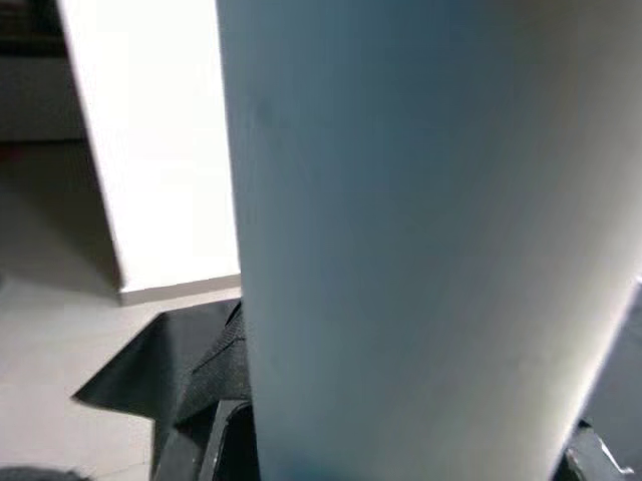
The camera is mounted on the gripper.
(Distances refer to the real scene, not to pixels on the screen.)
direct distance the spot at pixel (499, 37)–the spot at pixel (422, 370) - 3.6 cm
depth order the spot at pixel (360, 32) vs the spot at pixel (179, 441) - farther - The spot at pixel (179, 441)
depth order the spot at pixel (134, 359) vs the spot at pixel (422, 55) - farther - The spot at pixel (134, 359)
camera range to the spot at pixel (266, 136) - 4.4 cm
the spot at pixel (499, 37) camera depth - 3.4 cm
